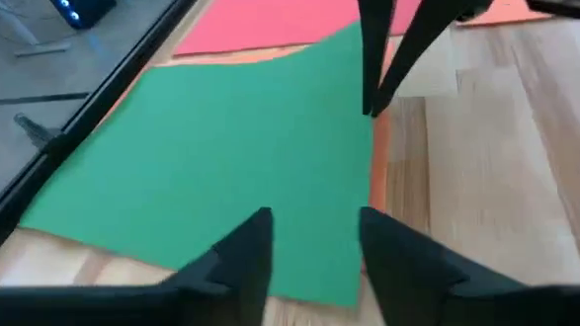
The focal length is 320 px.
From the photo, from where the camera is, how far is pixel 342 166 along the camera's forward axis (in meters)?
0.255

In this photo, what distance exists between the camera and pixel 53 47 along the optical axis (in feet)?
9.352

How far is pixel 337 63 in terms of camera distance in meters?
0.336

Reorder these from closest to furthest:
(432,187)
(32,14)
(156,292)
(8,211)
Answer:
(156,292) < (432,187) < (8,211) < (32,14)

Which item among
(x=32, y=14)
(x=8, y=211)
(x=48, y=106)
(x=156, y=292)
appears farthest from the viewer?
(x=32, y=14)

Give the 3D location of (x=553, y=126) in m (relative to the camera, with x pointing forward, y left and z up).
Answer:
(0.226, -0.189, 0.026)

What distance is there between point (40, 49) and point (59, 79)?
822 mm

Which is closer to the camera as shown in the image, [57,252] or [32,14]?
[57,252]

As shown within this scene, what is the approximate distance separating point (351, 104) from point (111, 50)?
278.1 centimetres

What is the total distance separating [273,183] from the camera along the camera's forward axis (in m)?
0.262

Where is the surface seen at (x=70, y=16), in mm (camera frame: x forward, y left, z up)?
(2882, 1975, 1321)

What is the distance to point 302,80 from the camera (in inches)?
13.24

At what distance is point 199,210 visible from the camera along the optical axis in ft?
0.857

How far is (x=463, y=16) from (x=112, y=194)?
306 millimetres

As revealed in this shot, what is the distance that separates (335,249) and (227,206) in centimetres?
9.5

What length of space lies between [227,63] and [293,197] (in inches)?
8.57

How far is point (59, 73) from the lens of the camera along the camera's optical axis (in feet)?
8.151

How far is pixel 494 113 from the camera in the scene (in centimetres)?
24.8

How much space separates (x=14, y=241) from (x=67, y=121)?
0.433 ft

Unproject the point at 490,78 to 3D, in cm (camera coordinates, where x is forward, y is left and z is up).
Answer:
(27.0, -17.0, 7.2)

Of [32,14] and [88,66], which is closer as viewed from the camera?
[88,66]

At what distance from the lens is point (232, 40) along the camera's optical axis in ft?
1.331

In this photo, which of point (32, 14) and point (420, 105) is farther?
point (32, 14)
